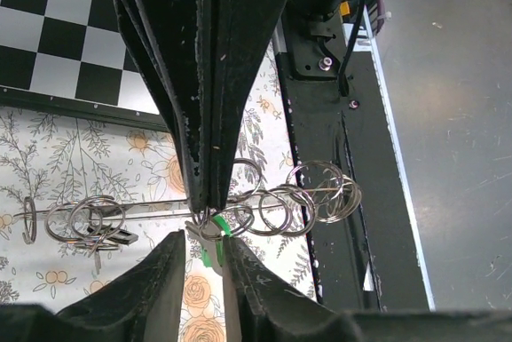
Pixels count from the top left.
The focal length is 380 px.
Q1. Left or right: where is the checkerboard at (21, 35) relative to the jaws? Answer in a sentence.
A1. With respect to the fingers, the checkerboard is located on the left.

Q2. In the approach direction, what's the distance between the fingertips and the checkerboard? I need it in cm. Answer in a sentence.
A2. The approach-axis offset between the TCP and the checkerboard is 22.6 cm.

